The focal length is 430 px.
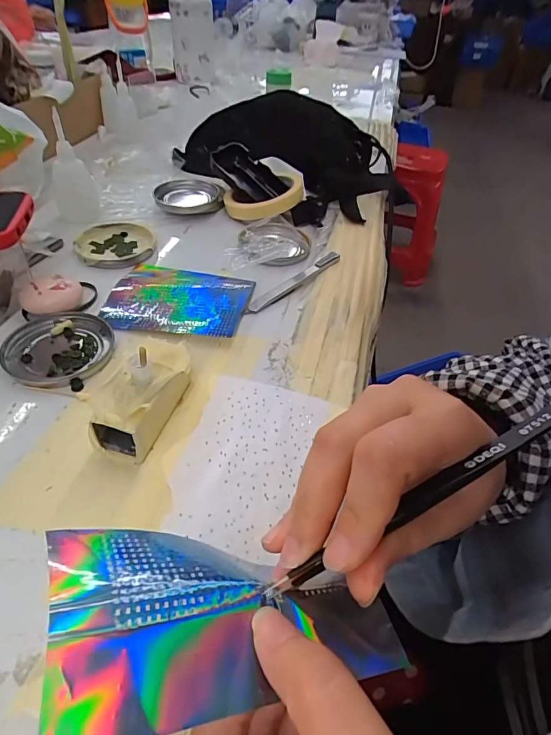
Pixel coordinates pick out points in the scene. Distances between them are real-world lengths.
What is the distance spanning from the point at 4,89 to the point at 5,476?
56.0cm

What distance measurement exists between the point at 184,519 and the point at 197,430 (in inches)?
2.47

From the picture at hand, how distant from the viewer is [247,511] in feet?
0.818

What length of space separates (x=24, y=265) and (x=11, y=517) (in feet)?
0.797

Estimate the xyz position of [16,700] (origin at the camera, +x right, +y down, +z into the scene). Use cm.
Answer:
(-11.0, 14.1, 18.1)

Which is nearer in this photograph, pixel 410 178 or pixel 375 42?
pixel 410 178

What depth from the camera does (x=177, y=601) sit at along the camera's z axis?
0.457 feet

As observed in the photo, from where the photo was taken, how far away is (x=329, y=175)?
21.63 inches

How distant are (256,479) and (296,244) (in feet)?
0.985

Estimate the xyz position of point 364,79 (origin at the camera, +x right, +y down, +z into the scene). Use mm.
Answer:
(363, -1172, 1729)

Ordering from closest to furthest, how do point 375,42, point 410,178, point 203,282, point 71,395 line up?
point 71,395
point 203,282
point 410,178
point 375,42

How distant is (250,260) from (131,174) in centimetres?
28.4

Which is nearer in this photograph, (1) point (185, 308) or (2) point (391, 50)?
(1) point (185, 308)

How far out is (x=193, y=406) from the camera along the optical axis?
11.86 inches

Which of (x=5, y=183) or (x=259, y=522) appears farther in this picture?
(x=5, y=183)

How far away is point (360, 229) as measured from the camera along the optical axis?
19.86 inches

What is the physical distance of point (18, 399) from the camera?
11.70 inches

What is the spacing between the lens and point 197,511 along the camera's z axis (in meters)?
0.246

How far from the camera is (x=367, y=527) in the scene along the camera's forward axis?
0.140 metres

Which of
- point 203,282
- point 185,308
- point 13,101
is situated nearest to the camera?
point 185,308

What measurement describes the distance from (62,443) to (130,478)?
2.16 inches

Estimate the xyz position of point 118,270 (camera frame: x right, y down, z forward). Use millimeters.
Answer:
(-158, -98, 428)

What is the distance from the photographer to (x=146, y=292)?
38.6 centimetres
